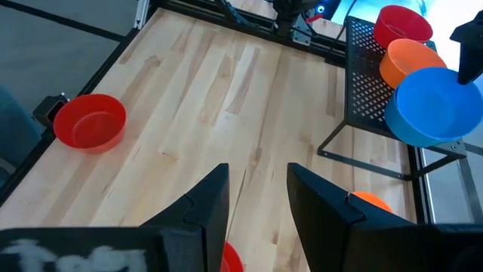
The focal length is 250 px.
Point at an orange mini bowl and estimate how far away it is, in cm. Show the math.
Position in the image: (410, 57)
Edges: (379, 70), (431, 49)
Span in the image = √((431 − 379)² + (70 − 49)²) = 56 px
Actual span ≈ 10.3 cm
Depth = focal length × actual span ÷ span in the image = 250 × 10.3 ÷ 56 = 46.0 cm
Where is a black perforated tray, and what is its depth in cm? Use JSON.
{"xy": [370, 91], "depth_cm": 46.0}
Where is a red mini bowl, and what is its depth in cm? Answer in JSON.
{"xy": [89, 121], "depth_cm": 48.2}
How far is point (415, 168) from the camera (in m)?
0.540
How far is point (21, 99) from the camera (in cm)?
139.2
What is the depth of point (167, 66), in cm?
59.3
